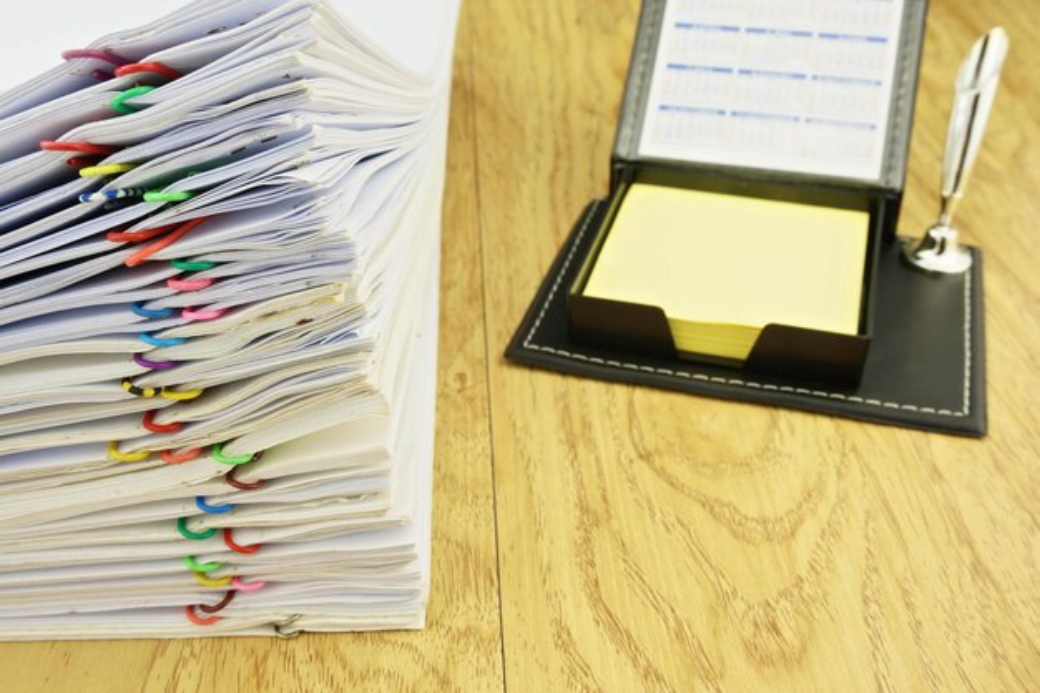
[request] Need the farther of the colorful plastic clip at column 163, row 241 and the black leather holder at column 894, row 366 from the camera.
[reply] The black leather holder
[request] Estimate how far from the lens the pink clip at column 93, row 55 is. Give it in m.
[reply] Approximately 0.400 metres
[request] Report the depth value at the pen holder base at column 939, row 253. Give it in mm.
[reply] Approximately 587 millimetres
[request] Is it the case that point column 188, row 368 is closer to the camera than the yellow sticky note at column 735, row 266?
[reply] Yes
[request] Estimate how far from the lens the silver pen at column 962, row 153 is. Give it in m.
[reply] Approximately 0.565 metres
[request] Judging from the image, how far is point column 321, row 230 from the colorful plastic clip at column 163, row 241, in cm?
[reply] Approximately 4.0 centimetres
